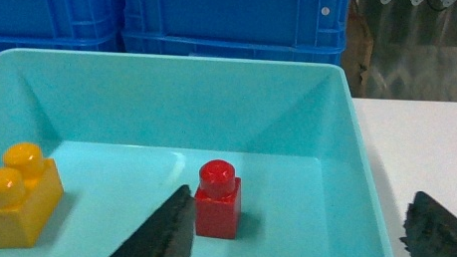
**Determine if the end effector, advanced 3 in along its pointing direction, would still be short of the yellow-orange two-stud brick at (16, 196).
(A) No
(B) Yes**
(B)

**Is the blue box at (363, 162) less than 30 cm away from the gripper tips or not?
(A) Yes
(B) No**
(A)

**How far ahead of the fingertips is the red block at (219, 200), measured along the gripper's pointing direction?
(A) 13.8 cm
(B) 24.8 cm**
(A)

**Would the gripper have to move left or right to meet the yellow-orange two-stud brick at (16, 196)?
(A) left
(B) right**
(A)

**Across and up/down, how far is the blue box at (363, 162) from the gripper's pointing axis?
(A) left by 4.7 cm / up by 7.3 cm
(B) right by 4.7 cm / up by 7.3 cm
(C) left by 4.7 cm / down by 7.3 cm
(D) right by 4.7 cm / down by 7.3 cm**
(D)

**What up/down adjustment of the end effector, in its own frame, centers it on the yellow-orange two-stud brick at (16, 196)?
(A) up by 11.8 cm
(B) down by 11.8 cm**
(B)

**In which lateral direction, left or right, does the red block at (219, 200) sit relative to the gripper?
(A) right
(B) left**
(B)

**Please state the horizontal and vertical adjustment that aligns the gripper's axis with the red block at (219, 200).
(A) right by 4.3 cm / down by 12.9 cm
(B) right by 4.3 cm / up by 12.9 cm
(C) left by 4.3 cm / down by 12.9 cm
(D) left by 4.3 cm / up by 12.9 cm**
(C)

